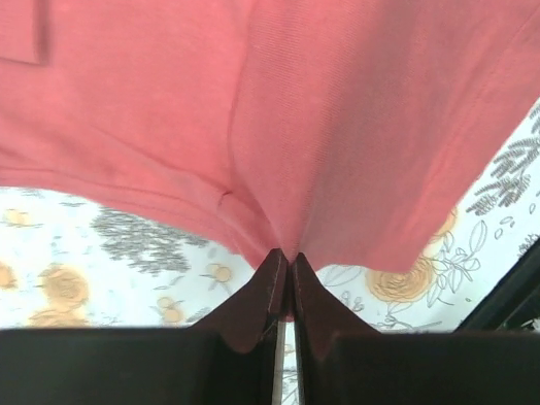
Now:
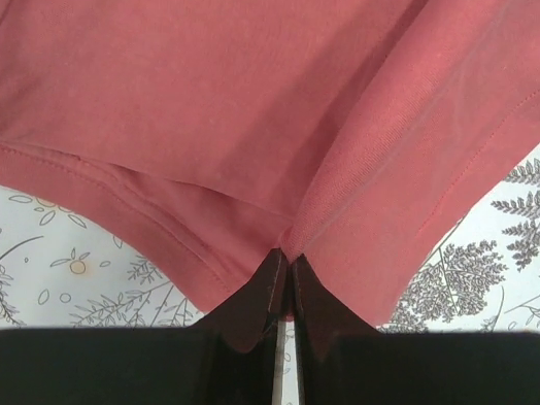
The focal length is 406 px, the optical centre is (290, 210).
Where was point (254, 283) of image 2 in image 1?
on the gripper
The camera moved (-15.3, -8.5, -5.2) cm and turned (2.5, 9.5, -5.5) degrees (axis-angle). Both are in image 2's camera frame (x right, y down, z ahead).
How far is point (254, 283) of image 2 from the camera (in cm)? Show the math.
Match in image 1: it moves with the camera, so can't triangulate
Depth ≈ 10.7 cm
